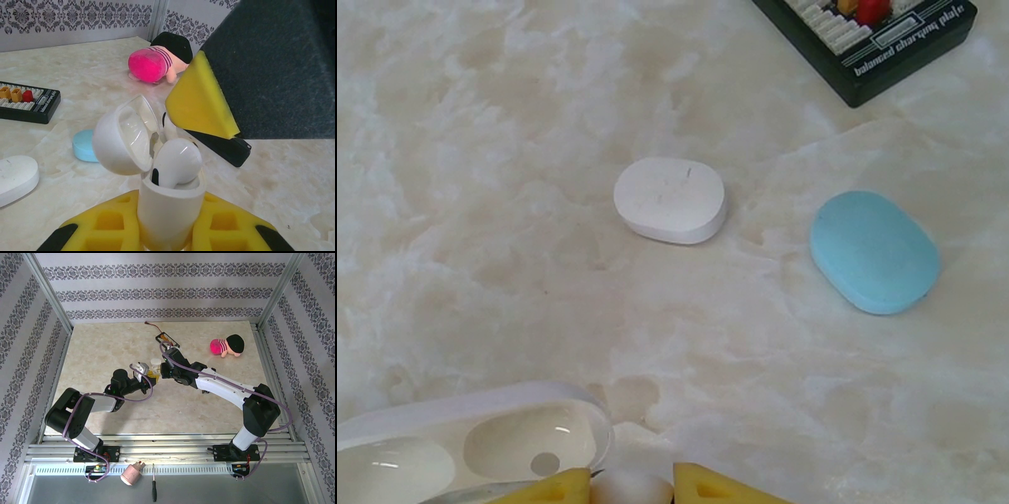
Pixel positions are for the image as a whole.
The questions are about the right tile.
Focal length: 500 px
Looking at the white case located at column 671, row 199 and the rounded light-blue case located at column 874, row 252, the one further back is the white case.
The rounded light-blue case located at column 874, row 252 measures 58 mm across.
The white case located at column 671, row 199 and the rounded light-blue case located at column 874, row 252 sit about 98 mm from each other.
